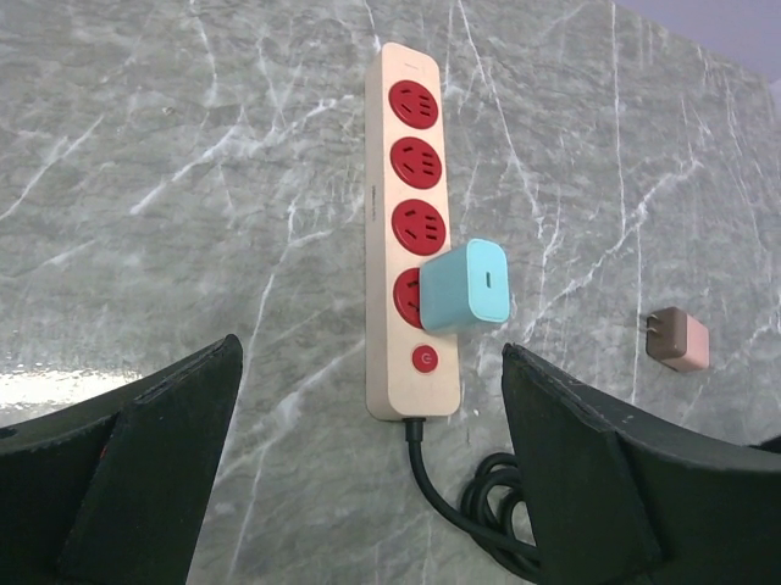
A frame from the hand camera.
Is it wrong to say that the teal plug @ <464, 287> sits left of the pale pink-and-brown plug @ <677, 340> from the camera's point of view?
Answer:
No
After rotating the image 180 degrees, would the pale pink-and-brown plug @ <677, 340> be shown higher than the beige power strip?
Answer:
Yes
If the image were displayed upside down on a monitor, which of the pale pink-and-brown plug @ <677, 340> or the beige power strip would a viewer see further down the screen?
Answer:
The beige power strip
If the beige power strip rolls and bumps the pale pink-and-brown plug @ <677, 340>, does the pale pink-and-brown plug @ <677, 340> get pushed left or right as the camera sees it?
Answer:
Right
